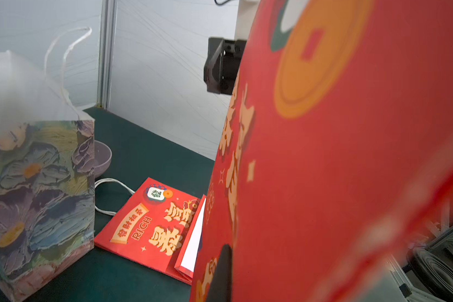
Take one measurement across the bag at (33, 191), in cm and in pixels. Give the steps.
True size ~ 31.5 cm
Edges: (33, 65), (33, 292)
Apparent size = 292 - 65 = 227 px
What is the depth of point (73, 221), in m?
0.28
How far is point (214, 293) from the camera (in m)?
0.06
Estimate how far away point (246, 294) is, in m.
0.06
